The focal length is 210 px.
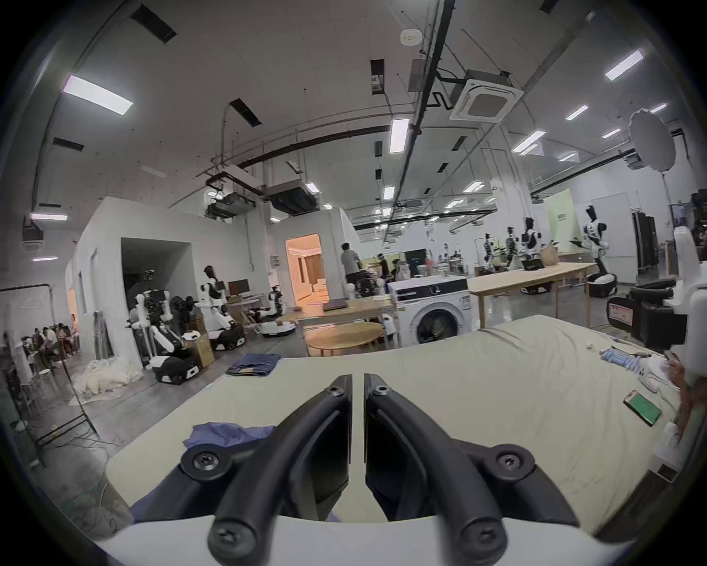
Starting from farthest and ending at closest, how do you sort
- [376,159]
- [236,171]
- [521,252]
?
[376,159] → [521,252] → [236,171]

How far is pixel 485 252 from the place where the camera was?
6.343 meters

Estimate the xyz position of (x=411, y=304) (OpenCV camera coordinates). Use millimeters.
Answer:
(421, 156, 1507)

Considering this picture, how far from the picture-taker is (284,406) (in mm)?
670

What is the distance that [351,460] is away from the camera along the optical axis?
402 mm

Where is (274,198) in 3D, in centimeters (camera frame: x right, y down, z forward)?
(-213.3, -230.8, 510.4)

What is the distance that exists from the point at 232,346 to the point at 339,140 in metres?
6.529

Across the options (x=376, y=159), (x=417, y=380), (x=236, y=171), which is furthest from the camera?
(x=376, y=159)

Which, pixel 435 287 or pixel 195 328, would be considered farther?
pixel 195 328

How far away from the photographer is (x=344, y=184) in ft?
29.271

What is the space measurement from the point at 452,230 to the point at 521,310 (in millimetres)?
5714

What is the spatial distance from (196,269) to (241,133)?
388.1 cm

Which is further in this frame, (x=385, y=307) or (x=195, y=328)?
(x=195, y=328)

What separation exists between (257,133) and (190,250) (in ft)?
12.098

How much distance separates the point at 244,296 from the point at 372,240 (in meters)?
5.268

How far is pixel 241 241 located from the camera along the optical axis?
19.229 feet

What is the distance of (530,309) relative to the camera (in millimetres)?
2612

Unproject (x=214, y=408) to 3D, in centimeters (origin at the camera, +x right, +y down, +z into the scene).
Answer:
(-56.7, 50.5, 63.1)

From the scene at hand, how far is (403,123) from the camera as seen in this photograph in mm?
2922

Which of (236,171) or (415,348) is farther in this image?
(236,171)

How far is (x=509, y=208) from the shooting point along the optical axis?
509.2 centimetres

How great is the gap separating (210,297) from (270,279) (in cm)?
292.8

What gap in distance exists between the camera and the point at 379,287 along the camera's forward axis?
2.963m
